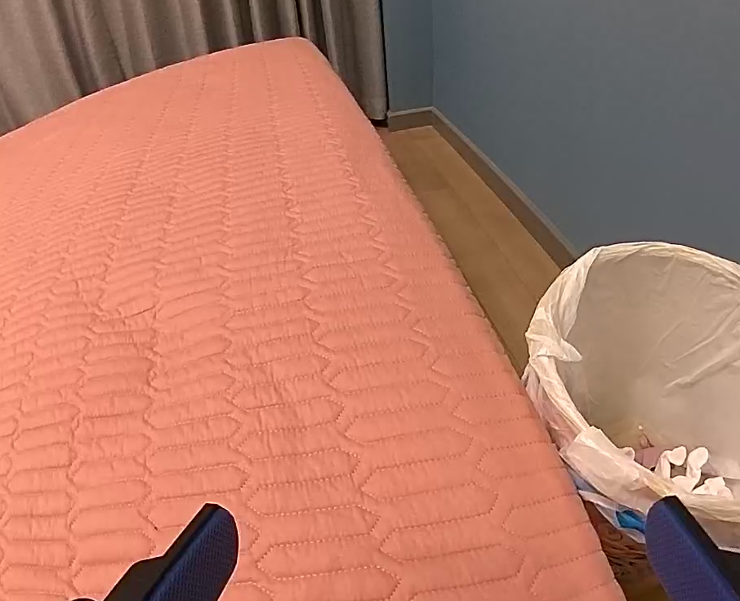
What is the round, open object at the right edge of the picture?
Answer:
It is a waste bin with a whitish plastic liner.
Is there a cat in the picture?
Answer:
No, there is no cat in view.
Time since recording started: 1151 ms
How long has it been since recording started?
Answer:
1151 ms
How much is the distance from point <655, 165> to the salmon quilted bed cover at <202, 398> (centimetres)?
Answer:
~79.1 centimetres.
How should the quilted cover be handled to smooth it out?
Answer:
Grip an edge and pull gently.
